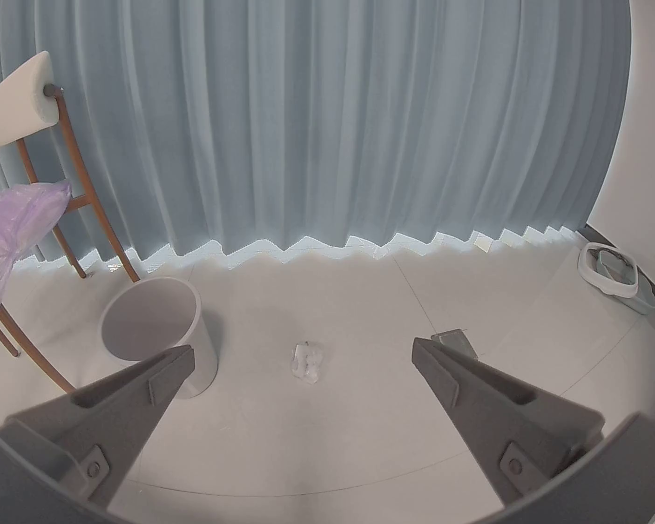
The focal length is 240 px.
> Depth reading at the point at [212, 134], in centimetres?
56.7
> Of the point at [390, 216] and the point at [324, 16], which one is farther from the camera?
point at [390, 216]
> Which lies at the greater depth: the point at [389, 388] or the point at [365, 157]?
point at [365, 157]
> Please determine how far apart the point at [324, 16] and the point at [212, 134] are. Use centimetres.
45.0
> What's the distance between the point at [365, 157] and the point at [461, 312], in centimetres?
57.7
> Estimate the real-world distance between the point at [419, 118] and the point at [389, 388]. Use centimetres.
75.7
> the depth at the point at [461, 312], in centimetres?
72.3
